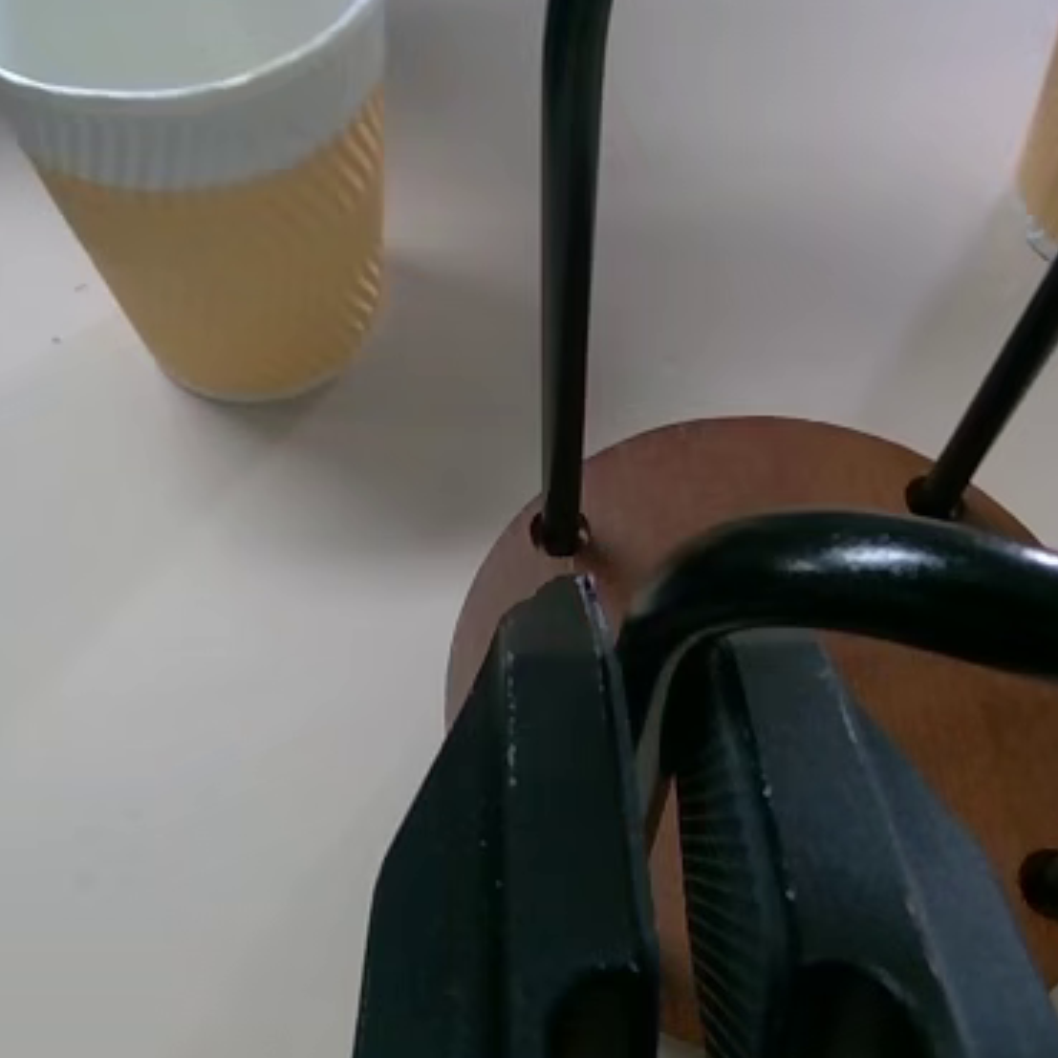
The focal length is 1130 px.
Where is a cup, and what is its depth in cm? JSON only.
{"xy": [167, 10], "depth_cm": 22.4}
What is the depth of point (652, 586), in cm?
7.8
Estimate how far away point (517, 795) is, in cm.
6.6
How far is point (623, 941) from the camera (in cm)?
5.8
